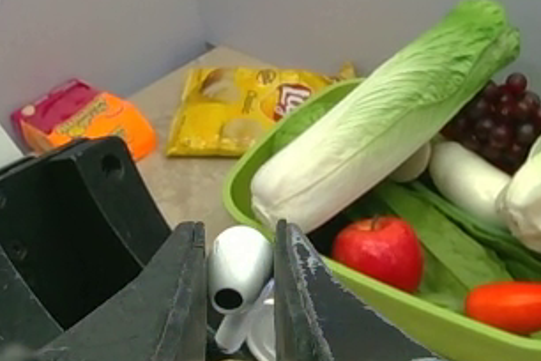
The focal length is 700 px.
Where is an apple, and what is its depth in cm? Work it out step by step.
Position in the image: (380, 248)
Endpoints: (341, 231), (424, 263)
Size in pixels = sqrt((424 - 341)^2 + (263 - 231)^2) = 89 px
Real size: about 7.3 cm
Depth = focal length * real size / size in pixels = 700 * 7.3 / 89 = 57.4 cm
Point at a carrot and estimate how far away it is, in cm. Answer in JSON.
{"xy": [513, 307], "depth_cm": 51.6}
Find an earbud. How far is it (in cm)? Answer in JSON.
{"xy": [239, 268], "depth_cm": 13.8}
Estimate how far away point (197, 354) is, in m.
0.096
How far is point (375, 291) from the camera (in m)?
0.544
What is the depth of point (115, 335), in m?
0.085
